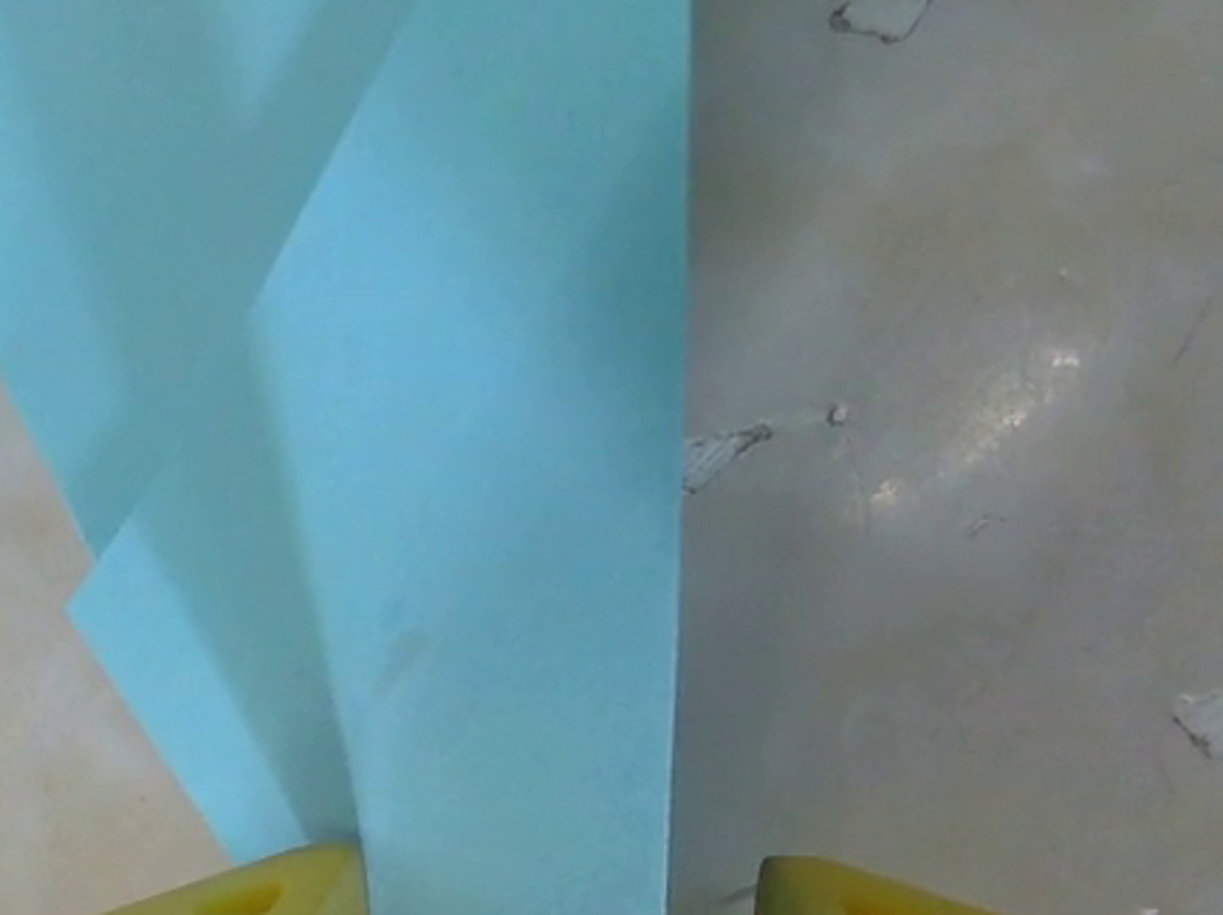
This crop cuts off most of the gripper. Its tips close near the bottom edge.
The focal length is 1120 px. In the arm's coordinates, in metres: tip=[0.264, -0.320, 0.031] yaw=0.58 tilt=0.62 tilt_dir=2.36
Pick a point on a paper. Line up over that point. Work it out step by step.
Paper: pixel (278, 125)
Spot straight below the gripper: (588, 872)
Gap right in the picture ≈ -0.034 m
Gap up in the picture ≈ 0.080 m
Picture right, in the arm's axes = (cos(yaw), sin(yaw)) = (cos(0.58), sin(0.58)) = (0.836, 0.548)
Picture up, in the arm's axes = (-sin(yaw), cos(yaw)) = (-0.548, 0.836)
Move = gap right · picture right + gap up · picture up = -0.034 · (0.836, 0.548) + 0.080 · (-0.548, 0.836) = (-0.072, 0.048) m
Target = tip + move = (0.264, -0.320) + (-0.072, 0.048) = (0.192, -0.272) m
Distance to move = √((-0.072)² + 0.048²) = 0.087 m
Already lined up (within 0.02 m)? 0.087 ≥ 0.02, so no
